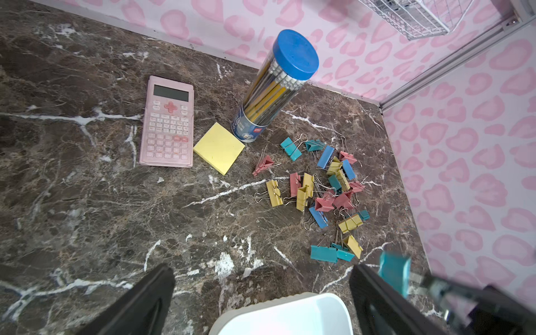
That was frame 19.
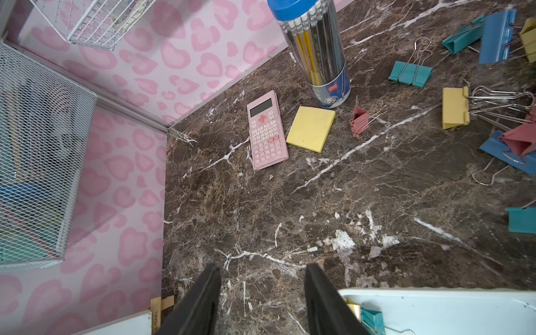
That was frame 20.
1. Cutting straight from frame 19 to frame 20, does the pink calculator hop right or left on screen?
right
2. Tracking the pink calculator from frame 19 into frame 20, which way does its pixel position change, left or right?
right
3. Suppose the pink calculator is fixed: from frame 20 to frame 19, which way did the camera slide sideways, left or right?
right
